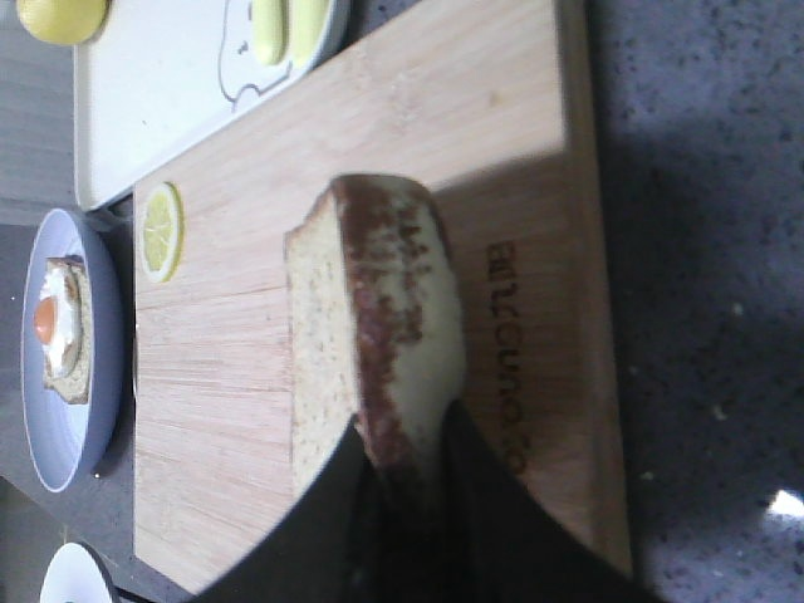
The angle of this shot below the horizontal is 42°.
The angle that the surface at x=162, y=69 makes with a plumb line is 90°.
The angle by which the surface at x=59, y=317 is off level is 8°.
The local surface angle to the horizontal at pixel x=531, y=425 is 2°.
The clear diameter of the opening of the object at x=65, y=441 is 220 mm.
